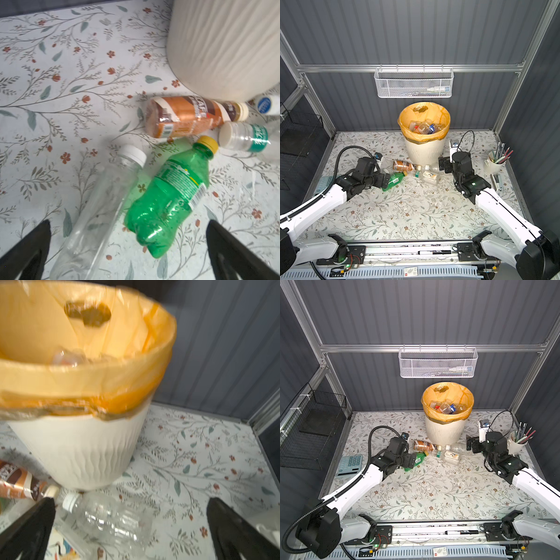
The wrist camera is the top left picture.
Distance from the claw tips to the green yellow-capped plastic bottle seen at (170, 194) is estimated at 10.1 cm.
